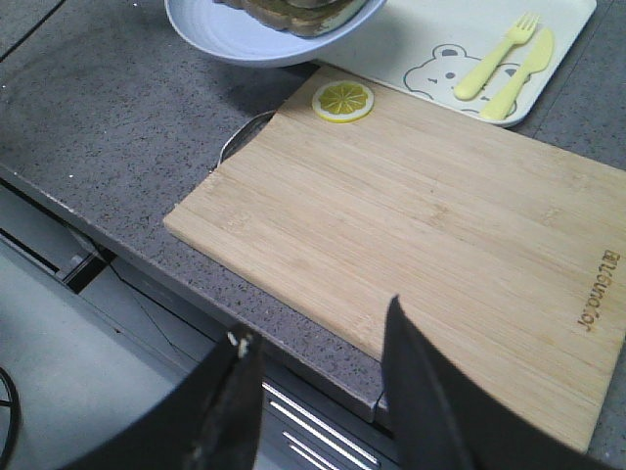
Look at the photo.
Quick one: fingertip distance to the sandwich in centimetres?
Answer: 40.9 cm
